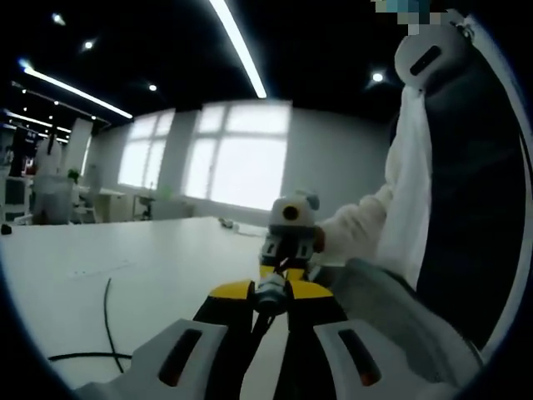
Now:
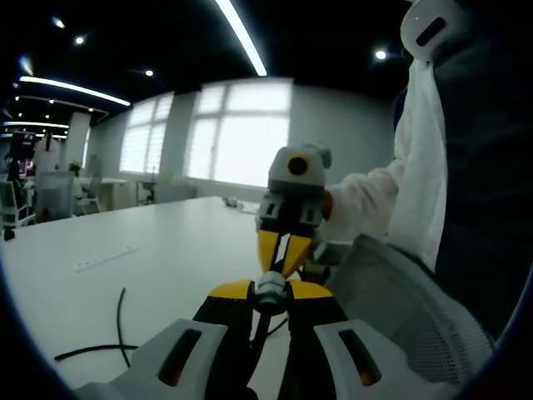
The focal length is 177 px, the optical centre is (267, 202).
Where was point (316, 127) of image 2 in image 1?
[313, 150]
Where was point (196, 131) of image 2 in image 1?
[196, 150]
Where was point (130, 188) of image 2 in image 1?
[127, 202]
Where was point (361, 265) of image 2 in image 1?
[351, 286]
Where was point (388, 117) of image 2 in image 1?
[383, 140]
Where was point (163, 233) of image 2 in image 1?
[159, 250]
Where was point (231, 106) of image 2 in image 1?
[231, 127]
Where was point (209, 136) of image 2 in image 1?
[208, 155]
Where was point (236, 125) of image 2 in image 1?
[234, 146]
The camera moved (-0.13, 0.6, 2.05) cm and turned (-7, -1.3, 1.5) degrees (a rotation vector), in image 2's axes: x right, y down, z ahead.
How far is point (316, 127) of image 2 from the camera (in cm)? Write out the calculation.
Match in image 1: (313, 150)
Lens distortion: too large to triangulate
Estimated depth ≈ 217.5 cm
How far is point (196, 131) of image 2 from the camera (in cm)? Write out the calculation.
Match in image 1: (196, 150)
Lens distortion: too large to triangulate
Estimated depth ≈ 258.3 cm
